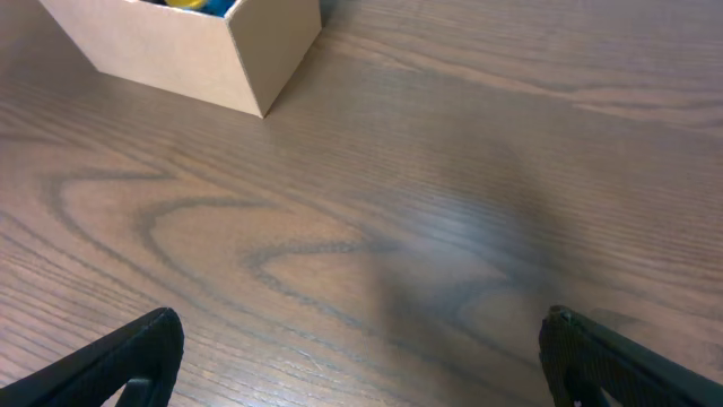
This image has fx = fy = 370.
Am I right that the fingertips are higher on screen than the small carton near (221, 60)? no
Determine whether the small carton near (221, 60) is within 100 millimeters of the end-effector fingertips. no
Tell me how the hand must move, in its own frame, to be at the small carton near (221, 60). left by 107 millimeters, up by 53 millimeters, forward by 230 millimeters
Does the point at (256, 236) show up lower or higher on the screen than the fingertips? higher
